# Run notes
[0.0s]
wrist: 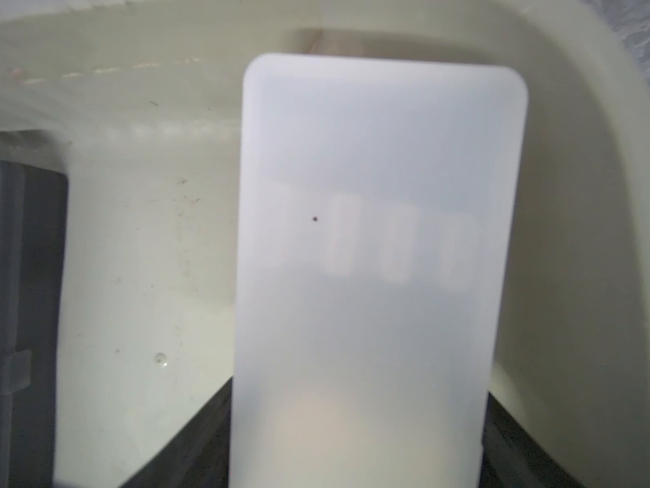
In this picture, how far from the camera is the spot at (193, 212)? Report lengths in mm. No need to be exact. 130
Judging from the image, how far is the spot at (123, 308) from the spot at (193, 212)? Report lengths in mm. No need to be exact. 59
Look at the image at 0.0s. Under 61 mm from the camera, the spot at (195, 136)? no
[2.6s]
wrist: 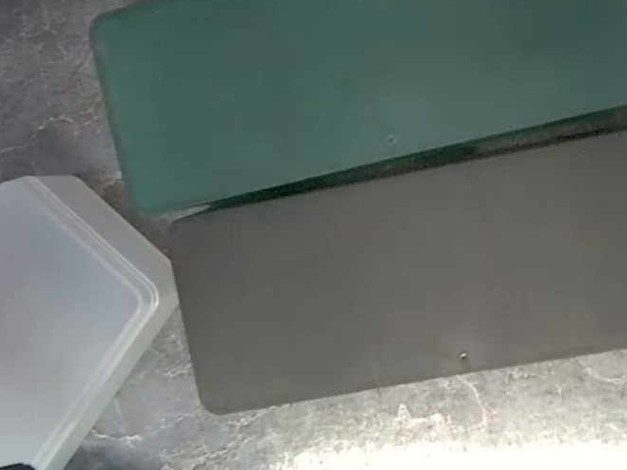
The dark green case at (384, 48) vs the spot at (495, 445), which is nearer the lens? dark green case at (384, 48)
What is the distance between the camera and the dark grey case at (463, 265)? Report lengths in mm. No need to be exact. 208
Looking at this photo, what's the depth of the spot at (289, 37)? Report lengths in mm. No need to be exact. 222
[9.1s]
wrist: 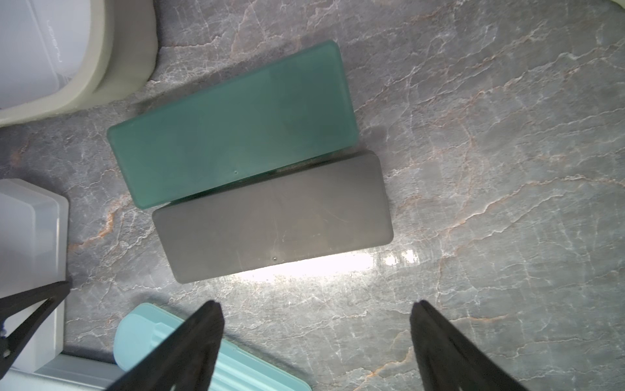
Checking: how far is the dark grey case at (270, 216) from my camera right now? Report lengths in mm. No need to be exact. 171
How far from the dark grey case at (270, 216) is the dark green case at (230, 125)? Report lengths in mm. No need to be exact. 70
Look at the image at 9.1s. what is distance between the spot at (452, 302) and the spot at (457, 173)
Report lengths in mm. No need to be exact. 109
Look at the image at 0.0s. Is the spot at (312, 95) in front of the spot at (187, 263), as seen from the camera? yes
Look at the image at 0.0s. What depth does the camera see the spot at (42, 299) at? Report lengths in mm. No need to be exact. 147
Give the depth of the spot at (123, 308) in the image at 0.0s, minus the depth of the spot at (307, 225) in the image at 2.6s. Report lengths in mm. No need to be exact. -86
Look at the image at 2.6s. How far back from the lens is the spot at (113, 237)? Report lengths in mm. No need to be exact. 282
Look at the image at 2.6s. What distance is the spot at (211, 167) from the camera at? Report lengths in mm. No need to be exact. 241
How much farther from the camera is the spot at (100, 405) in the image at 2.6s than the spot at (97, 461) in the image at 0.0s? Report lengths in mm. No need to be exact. 142
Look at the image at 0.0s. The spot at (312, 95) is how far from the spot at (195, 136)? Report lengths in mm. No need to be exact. 83
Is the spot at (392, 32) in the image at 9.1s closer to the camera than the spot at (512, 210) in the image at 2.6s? yes
